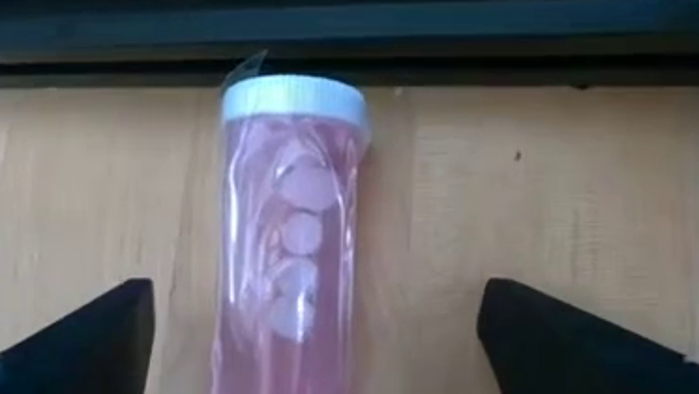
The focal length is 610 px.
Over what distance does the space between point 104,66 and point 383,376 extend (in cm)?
9.1

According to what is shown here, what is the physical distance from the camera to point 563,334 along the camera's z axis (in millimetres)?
88

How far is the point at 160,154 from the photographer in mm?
131

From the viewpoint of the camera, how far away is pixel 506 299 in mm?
106

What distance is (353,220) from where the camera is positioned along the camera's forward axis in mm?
115

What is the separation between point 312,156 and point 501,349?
0.046 m

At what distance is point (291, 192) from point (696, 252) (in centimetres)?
7.0

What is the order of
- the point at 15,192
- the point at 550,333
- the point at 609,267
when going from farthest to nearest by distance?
the point at 15,192 > the point at 609,267 > the point at 550,333

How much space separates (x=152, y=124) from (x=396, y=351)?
0.236 ft

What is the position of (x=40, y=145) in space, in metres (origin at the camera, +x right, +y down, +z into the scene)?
(-0.073, -0.012, 0.136)

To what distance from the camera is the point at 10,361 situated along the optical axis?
6.6cm

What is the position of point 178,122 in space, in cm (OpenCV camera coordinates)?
(-3.8, -1.7, 13.3)

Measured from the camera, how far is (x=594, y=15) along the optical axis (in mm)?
107

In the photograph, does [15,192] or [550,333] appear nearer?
[550,333]

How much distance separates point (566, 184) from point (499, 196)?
1.2 centimetres

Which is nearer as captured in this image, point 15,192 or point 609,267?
point 609,267

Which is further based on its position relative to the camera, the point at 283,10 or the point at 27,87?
the point at 27,87

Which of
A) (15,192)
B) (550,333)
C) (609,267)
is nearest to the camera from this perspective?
(550,333)

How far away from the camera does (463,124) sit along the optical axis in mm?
124

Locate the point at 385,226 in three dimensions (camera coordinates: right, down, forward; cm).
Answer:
(0.6, 0.6, 12.0)

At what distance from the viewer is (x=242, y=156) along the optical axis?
0.350 ft

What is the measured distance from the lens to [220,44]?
0.383 ft
